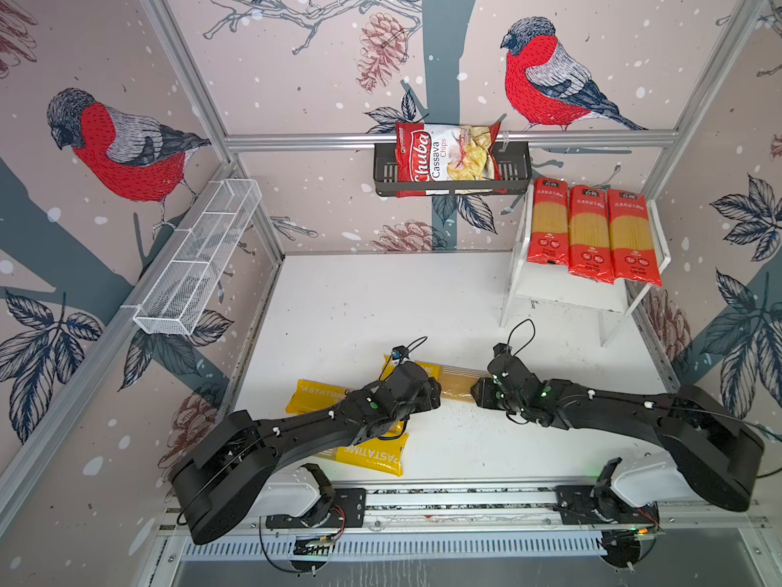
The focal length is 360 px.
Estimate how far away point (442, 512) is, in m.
0.749
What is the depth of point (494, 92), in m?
0.894
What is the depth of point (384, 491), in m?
0.777
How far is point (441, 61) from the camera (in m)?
0.846
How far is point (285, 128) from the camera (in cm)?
94.1
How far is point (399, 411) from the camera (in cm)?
68.7
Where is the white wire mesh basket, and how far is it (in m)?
(170, 305), 0.707 m
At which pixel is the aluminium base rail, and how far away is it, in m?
(489, 508), 0.756 m
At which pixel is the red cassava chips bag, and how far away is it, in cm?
(423, 151), 88.5 cm
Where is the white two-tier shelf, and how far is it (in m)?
(614, 301), 0.901 m
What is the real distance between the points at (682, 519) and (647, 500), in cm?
24.2
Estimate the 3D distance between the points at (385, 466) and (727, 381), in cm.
80.4
